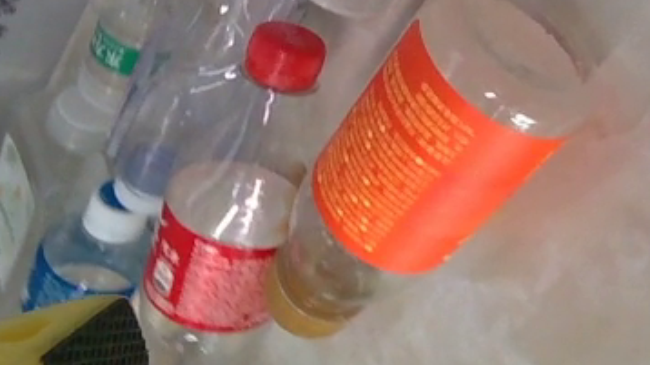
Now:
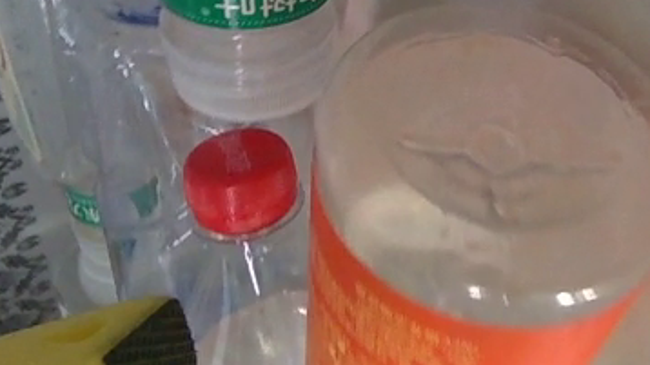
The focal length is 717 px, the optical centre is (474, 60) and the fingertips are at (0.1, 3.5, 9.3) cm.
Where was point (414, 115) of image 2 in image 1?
[477, 19]
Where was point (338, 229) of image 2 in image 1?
[428, 50]
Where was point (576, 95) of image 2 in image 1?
[553, 47]
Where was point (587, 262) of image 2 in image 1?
[539, 110]
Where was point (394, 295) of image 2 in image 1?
[448, 88]
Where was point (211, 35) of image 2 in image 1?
out of view
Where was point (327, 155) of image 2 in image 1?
[435, 16]
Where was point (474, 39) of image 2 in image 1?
[508, 2]
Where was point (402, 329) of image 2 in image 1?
[437, 112]
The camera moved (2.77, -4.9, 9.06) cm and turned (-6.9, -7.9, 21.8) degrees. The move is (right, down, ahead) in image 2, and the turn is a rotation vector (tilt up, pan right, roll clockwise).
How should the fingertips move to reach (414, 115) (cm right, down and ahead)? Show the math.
Same point in image 1: (477, 19)
Lens distortion: small
Corrected for the turn = (477, 19) rotated by (6.9, 7.9, -21.8) degrees = (543, -84)
Shift in y = -84 - 115 = -199 px
Pixels from centre = -84 - 60 = -144 px
Depth = (focal length * move down - pixels from centre * move ahead) / shift = (717 * (-4.9) - (-144) * 9.06) / (-199) = (-3513.3 - (-1304.64)) / (-199) = -2208.66 / (-199) = 11.1 cm
Right of the camera = (x - centre x) * depth / focal length = (414 - 474) * 11.1 / 717 = -0.9 cm
Down from the camera = (y - centre y) * depth / focal length = (115 - 60) * 11.1 / 717 = 0.9 cm
Offset = (right, down, depth) - fingertips = (-0.9, 0.9, 11.1) - (0.1, 3.5, 9.3) = (-1.0, -2.6, 1.8) cm
Between the fingers? no
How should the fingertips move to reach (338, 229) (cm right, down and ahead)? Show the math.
Same point in image 1: (428, 50)
Lens distortion: small
Corrected for the turn = (428, 50) rotated by (6.9, 7.9, -21.8) degrees = (508, -36)
Shift in y = -36 - 229 = -265 px
Pixels from centre = -36 - 60 = -96 px
Depth = (focal length * move down - pixels from centre * move ahead) / shift = (717 * (-4.9) - (-96) * 9.06) / (-265) = (-3513.3 - (-869.76)) / (-265) = -2643.54 / (-265) = 10.0 cm
Right of the camera = (x - centre x) * depth / focal length = (338 - 474) * 10.0 / 717 = -1.9 cm
Down from the camera = (y - centre y) * depth / focal length = (229 - 60) * 10.0 / 717 = 2.4 cm
Offset = (right, down, depth) - fingertips = (-1.9, 2.4, 10.0) - (0.1, 3.5, 9.3) = (-2.0, -1.1, 0.7) cm
Between the fingers? maybe
